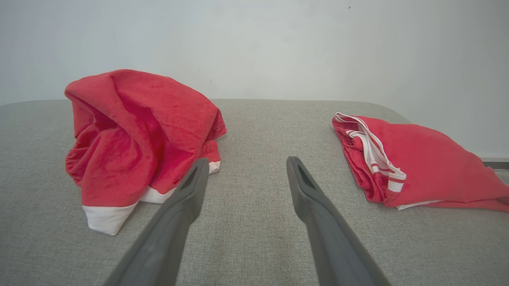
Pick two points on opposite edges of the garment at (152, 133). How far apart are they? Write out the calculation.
Real size ≈ 17.9 cm
Opposite edges: (66, 169), (216, 107)
Size in pixels = √((216 - 66)² + (169 - 107)²) = 162 px
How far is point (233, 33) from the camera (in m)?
0.537
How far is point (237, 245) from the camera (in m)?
0.181
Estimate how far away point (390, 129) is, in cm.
27.6
